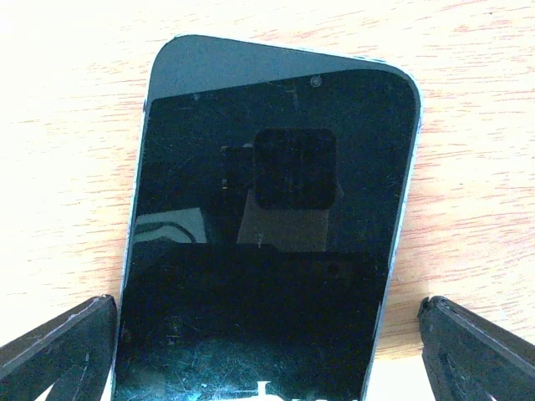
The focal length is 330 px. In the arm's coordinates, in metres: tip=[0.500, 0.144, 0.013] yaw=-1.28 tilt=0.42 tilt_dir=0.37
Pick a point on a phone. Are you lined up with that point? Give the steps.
Phone: pixel (277, 149)
Where the gripper would land: (267, 314)
Gap right in the picture ≈ 0.003 m
Gap up in the picture ≈ 0.047 m
Picture right, in the arm's axes = (cos(yaw), sin(yaw)) = (cos(-1.28), sin(-1.28)) = (0.287, -0.958)
Picture up, in the arm's axes = (-sin(yaw), cos(yaw)) = (0.958, 0.287)
Move = gap right × picture right + gap up × picture up = 0.003 × (0.287, -0.958) + 0.047 × (0.958, 0.287) = (0.046, 0.011) m
Target = tip + move = (0.500, 0.144) + (0.046, 0.011) = (0.546, 0.155) m
Length of the move = √(0.046² + 0.011²) = 0.047 m
Lined up (within 0.02 m)? 0.047 ≥ 0.02, so no
